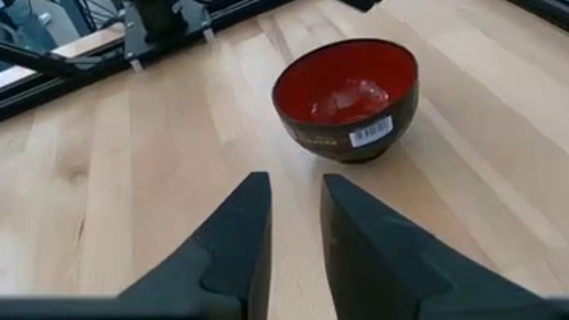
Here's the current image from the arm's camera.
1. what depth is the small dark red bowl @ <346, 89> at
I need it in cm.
43.0 centimeters
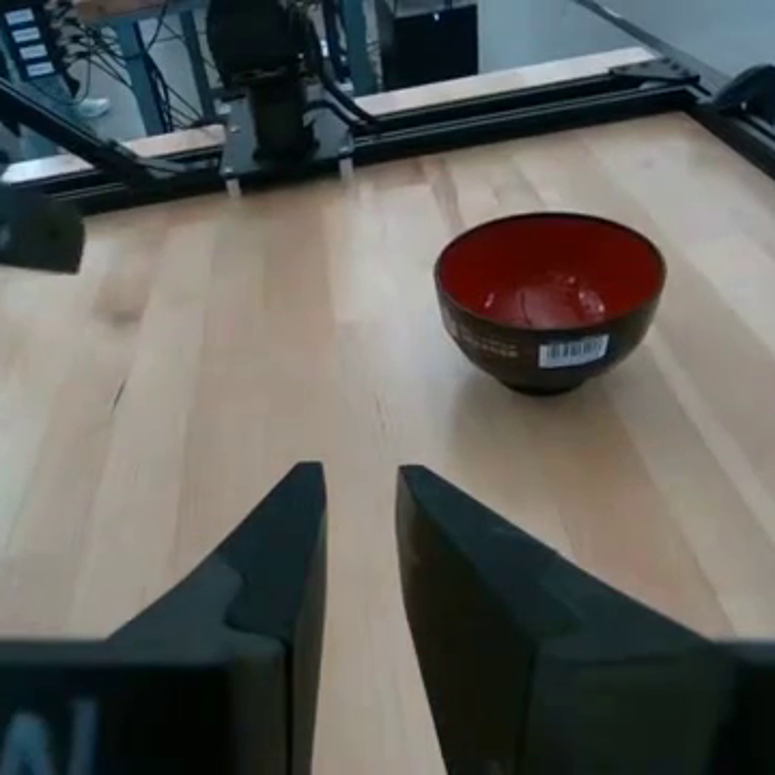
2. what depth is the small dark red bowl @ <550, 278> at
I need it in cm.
40.4 centimeters
